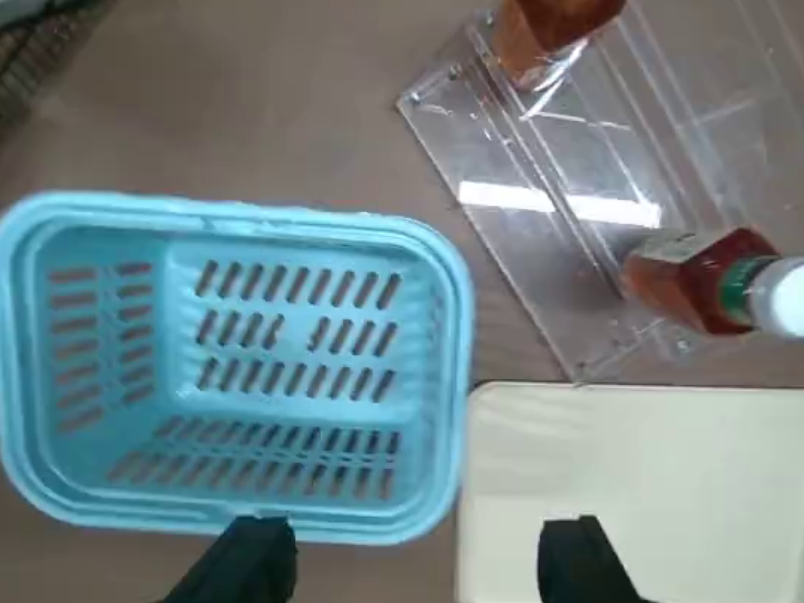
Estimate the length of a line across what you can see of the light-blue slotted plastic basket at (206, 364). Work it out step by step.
Physical size ≈ 22.9 cm
Edge pixels: (210, 531), (234, 204)
Apparent size = √((234 - 210)² + (531 - 204)²) = 328 px
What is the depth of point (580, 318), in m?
0.563
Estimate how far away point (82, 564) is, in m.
0.614
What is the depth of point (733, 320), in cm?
33.6
